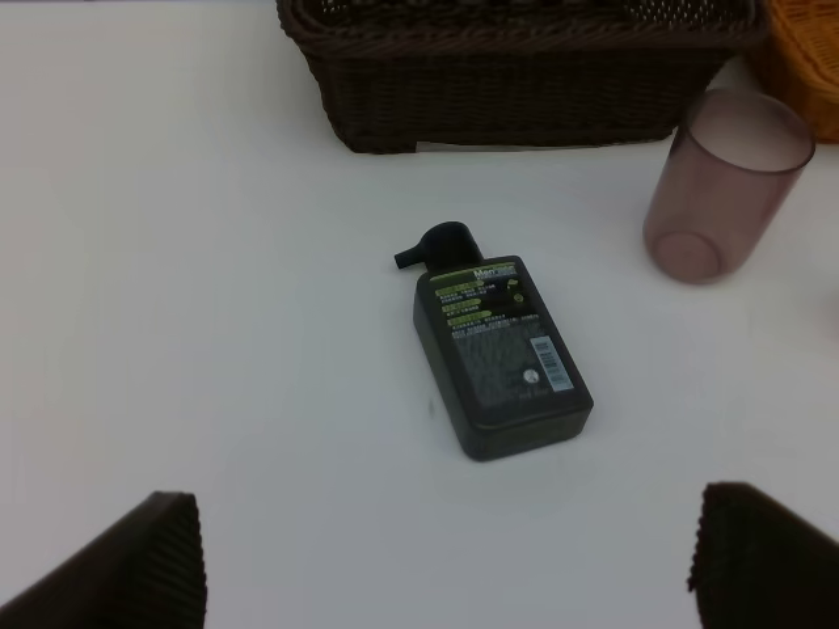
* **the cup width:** 6.5 cm
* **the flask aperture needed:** 6.8 cm
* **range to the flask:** 39.7 cm
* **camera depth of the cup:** 41.2 cm
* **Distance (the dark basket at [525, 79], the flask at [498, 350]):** 18.5 cm
